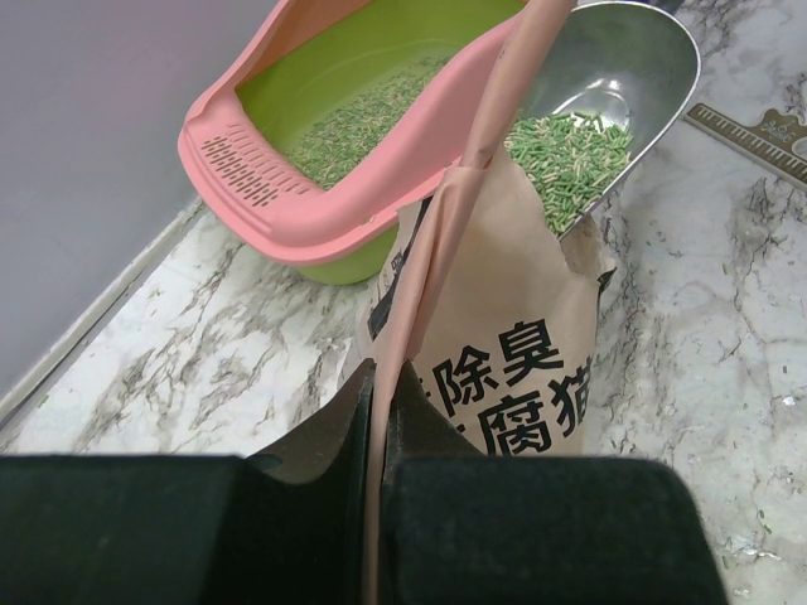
end effector to the grey metal scoop at column 623, row 62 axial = 16.8 cm.
hand lateral shift for the grey metal scoop at column 623, row 62 = Right: 11.6 cm.
